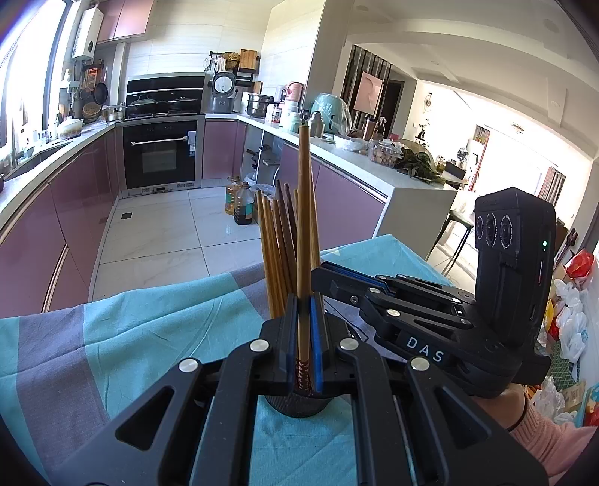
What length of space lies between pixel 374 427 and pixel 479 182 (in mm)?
5263

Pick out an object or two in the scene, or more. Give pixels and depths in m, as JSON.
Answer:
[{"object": "single chopstick", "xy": [304, 224], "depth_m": 0.123}]

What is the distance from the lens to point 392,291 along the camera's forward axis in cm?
16.2

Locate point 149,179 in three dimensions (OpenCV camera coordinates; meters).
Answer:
(-1.542, -0.626, 1.900)

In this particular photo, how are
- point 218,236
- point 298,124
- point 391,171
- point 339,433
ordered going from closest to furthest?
point 339,433 → point 391,171 → point 298,124 → point 218,236

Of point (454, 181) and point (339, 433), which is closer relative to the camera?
point (339, 433)

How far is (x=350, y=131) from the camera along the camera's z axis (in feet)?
5.253

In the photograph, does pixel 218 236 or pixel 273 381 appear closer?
pixel 273 381

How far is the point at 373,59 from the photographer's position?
2.795 m

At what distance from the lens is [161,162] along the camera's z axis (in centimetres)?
188.0

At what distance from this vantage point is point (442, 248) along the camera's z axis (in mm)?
2572

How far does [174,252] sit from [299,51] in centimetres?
190.5

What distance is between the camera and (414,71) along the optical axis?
3156 millimetres

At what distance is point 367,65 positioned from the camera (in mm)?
2836

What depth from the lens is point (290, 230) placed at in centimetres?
18.1

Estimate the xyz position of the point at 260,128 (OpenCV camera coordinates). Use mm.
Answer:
(-305, -837, 1538)

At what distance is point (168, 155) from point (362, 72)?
122.33 inches

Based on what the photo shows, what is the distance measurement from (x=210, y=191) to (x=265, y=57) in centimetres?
170.1
